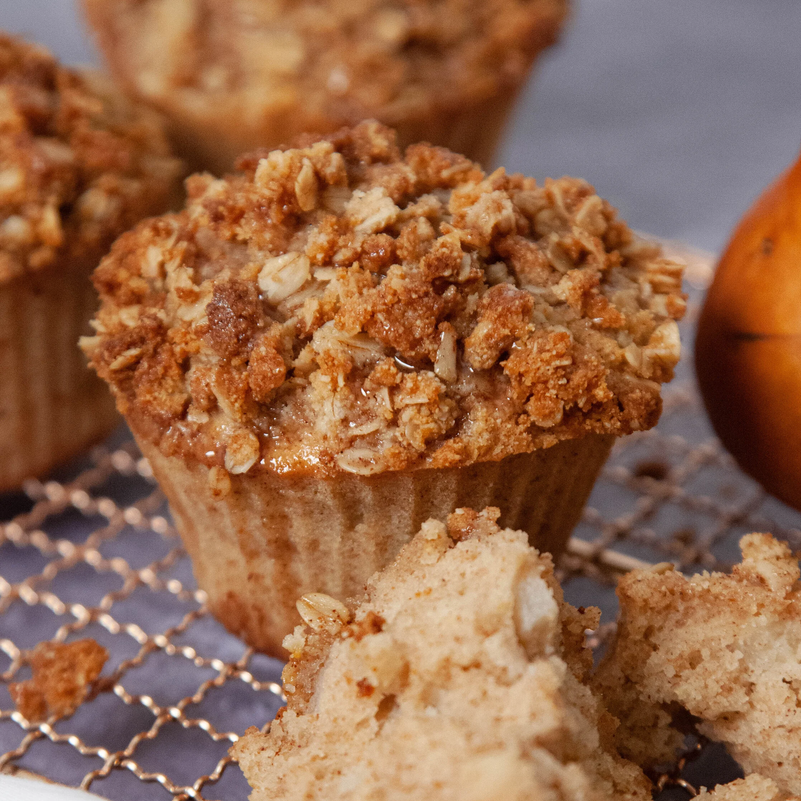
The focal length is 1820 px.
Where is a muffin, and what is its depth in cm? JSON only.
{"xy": [375, 357], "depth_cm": 23.6}
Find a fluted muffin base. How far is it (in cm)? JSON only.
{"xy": [352, 523], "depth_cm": 25.0}
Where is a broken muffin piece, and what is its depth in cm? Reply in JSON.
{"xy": [449, 771], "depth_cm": 20.1}
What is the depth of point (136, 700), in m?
0.262
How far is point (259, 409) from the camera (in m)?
0.238
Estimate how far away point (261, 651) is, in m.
0.276
